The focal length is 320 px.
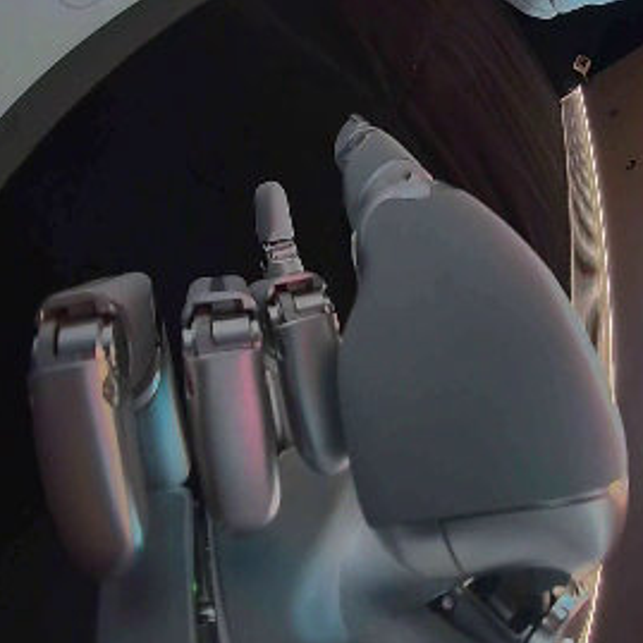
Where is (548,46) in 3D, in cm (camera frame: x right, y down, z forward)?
(201.2, -191.8, 195.1)

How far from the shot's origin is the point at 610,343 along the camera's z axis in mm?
1158

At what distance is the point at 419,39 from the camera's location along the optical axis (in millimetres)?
916

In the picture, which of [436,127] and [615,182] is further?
[615,182]

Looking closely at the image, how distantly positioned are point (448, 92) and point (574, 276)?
1.18 m

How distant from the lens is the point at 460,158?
3.052 ft

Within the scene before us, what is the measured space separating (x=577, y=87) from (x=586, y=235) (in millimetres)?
1662

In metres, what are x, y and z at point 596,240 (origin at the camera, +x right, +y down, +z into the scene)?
(1.580, -0.314, 1.404)

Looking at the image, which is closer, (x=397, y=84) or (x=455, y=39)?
(x=397, y=84)

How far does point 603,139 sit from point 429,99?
1.89m

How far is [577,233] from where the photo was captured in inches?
59.89

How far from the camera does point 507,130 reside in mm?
1224

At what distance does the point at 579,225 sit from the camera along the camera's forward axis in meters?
1.52

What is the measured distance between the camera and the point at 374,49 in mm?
754

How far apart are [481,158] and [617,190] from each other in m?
1.29

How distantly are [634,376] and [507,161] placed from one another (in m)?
0.99

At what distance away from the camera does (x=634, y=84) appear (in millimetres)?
1419

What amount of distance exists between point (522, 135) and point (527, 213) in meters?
0.45

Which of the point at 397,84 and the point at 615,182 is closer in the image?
the point at 397,84

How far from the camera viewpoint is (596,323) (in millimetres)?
1241

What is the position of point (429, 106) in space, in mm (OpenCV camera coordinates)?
(333, -538, 877)
